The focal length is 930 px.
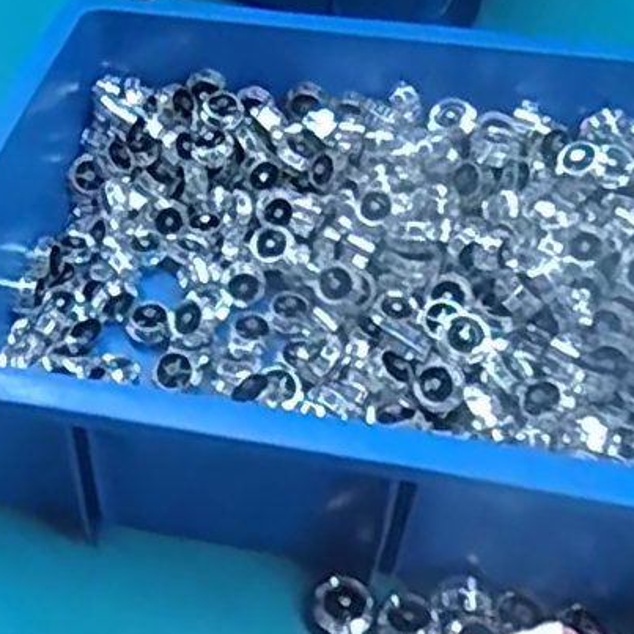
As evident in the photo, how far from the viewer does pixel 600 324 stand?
0.517 meters

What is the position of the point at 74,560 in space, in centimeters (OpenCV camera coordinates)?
(-12.0, 12.0, 45.9)

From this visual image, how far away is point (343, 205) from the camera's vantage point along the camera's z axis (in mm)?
550

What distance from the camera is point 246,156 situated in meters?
0.562

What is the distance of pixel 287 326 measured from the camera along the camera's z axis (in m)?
0.505

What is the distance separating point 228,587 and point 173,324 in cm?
13.2

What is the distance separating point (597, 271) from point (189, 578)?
0.277m

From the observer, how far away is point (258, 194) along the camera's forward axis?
55.6 cm

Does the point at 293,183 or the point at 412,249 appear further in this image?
the point at 293,183

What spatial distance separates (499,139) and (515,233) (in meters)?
0.060

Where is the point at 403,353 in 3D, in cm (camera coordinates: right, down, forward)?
(4.2, 1.8, 47.6)

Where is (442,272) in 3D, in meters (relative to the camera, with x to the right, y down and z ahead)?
(0.066, -0.024, 0.508)

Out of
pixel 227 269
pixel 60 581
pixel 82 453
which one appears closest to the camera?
pixel 82 453

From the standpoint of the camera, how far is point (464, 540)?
0.420 m

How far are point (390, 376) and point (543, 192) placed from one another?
155 millimetres

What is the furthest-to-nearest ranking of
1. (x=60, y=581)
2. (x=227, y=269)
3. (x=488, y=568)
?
(x=227, y=269) → (x=60, y=581) → (x=488, y=568)

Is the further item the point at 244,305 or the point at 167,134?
the point at 167,134

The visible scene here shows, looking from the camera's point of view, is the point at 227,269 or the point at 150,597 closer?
the point at 150,597

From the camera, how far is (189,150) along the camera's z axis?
1.842ft

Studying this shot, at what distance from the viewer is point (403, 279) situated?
1.652 ft

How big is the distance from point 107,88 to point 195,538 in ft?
0.938

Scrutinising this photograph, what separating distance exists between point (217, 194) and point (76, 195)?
9.0 centimetres

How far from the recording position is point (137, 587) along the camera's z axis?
0.463 meters
